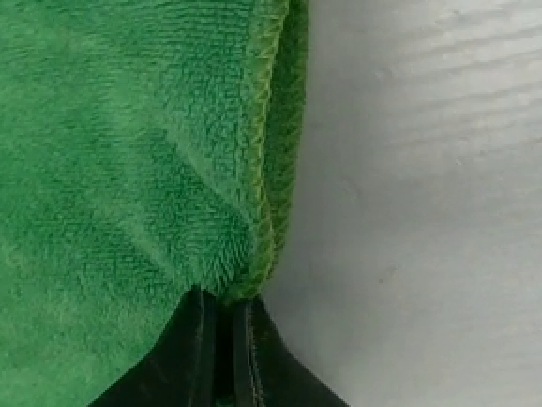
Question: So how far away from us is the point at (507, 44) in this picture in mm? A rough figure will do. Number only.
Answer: 150

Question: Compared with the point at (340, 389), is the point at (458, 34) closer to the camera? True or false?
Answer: true

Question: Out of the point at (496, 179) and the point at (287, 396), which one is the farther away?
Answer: point at (496, 179)

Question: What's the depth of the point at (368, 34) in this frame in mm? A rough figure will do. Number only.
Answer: 151

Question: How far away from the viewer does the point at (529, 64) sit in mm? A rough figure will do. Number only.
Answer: 151

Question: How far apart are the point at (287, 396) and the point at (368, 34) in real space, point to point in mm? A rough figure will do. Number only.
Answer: 86

